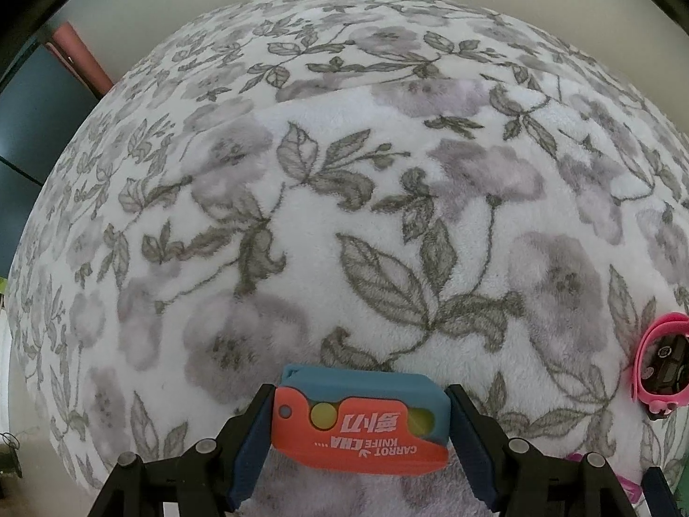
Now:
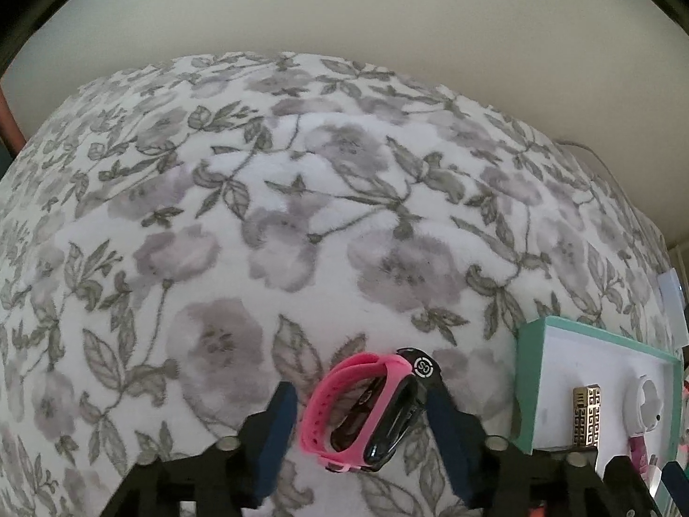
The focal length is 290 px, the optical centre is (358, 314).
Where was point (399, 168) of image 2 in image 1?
[644, 158]
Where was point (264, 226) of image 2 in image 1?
[577, 174]
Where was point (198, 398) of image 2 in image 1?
[546, 342]
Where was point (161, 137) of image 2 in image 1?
[397, 48]
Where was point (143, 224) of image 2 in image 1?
[428, 125]
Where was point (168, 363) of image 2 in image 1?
[511, 296]
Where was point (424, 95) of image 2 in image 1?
[626, 90]
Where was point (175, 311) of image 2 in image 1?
[512, 235]
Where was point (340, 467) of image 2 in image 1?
[673, 408]
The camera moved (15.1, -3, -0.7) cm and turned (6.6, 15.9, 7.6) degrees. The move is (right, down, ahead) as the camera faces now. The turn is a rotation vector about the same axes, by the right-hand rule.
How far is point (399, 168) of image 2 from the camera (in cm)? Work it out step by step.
In image 1: (644, 158)
Lens distortion: too large to triangulate
Depth by eye ≈ 20.9 cm
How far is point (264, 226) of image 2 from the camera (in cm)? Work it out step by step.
In image 1: (577, 174)
Lens distortion: too large to triangulate
Depth by eye ≈ 18.0 cm
